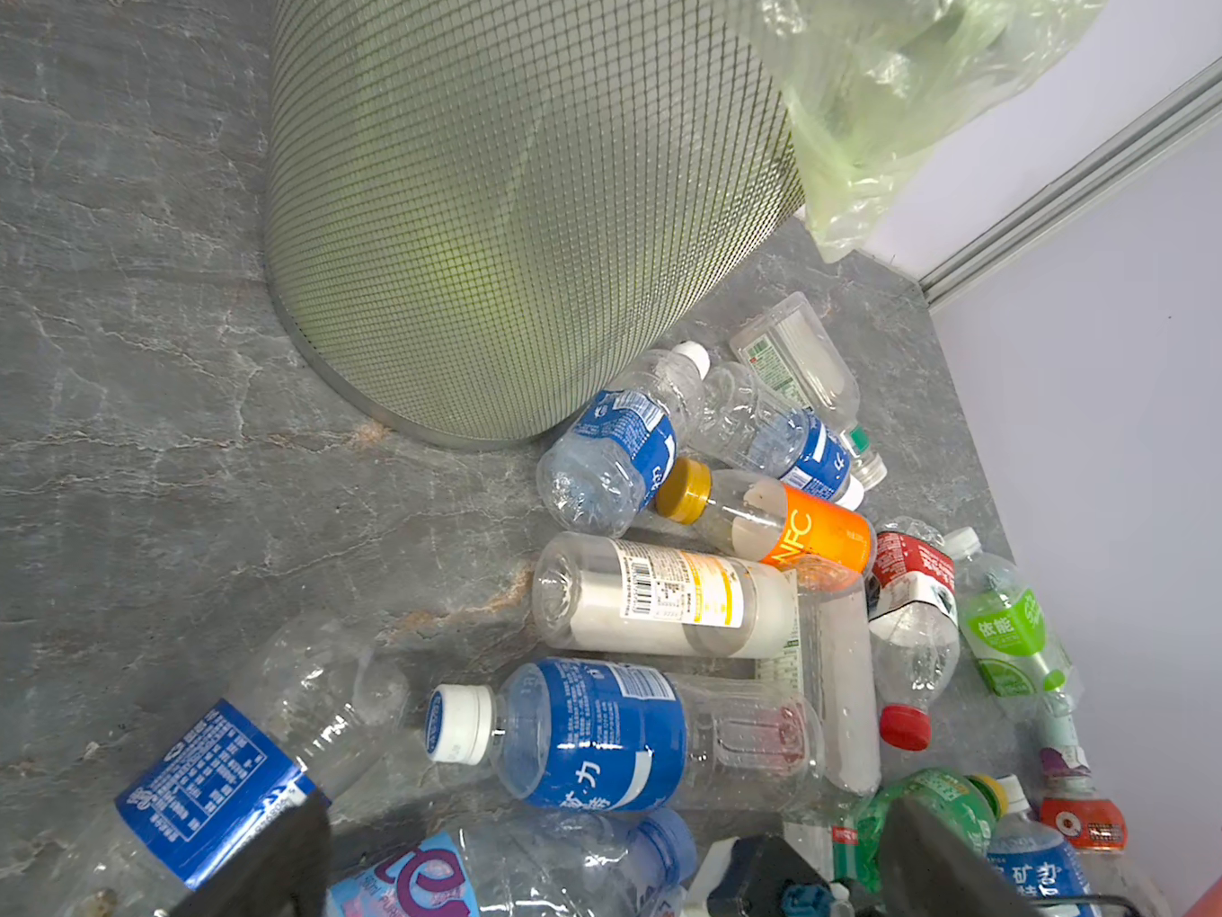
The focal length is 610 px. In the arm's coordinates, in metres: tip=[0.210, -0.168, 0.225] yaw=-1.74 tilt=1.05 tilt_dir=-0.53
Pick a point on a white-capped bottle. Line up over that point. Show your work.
White-capped bottle: at (616, 596)
Spot straight below the gripper: (315, 842)
Gap right in the picture ~ 0.115 m
Gap up in the picture ~ 0.103 m
Picture right, in the arm's axes = (cos(yaw), sin(yaw)) = (cos(-1.74), sin(-1.74)) = (-0.168, -0.986)
Picture up, in the arm's axes = (-sin(yaw), cos(yaw)) = (0.986, -0.168)
Move = gap right * picture right + gap up * picture up = 0.115 * (-0.168, -0.986) + 0.103 * (0.986, -0.168) = (0.082, -0.131) m
Target = tip + move = (0.210, -0.168) + (0.082, -0.131) = (0.292, -0.299) m
Distance to move = sqrt(0.082**2 + (-0.131)**2) = 0.155 m
Lined up before the move (within 0.02 m)? 0.155 >= 0.02, so no
